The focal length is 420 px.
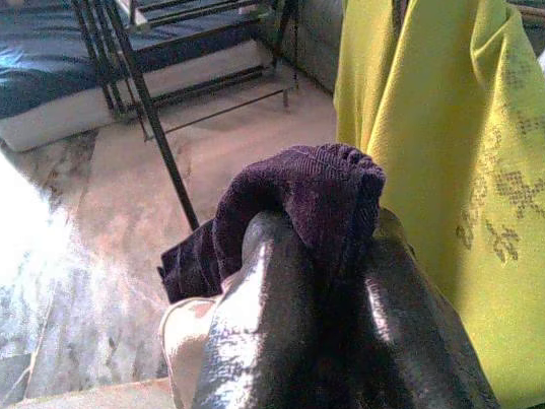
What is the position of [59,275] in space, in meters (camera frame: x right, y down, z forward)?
(-0.481, 0.161, 0.956)

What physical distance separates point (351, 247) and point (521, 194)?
13.8 centimetres

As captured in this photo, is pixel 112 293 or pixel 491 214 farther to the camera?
pixel 112 293

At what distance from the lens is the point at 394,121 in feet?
0.689

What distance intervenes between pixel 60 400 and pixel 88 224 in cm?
41.3

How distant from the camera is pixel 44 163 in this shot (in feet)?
3.936

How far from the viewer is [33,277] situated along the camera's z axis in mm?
956

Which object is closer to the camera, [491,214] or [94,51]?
[491,214]

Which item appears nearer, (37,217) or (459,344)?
(459,344)

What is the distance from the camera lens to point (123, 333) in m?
0.859

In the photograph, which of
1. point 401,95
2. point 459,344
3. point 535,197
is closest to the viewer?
point 459,344

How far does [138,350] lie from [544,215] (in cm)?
82.3

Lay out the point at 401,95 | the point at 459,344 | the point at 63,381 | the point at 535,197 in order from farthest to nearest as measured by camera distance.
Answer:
the point at 63,381, the point at 401,95, the point at 535,197, the point at 459,344

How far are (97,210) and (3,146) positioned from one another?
438mm

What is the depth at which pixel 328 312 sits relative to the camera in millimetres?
67

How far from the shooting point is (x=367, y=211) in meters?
0.064

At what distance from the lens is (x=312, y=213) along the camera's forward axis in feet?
0.217

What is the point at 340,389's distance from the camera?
6.5 centimetres

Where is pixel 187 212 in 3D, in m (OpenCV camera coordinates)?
(-0.155, 0.015, 0.766)

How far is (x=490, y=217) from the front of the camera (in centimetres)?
17.9

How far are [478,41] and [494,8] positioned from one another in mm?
14

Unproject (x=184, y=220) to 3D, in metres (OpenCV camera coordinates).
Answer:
(-0.217, 0.041, 1.040)

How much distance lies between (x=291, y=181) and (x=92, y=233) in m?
1.055
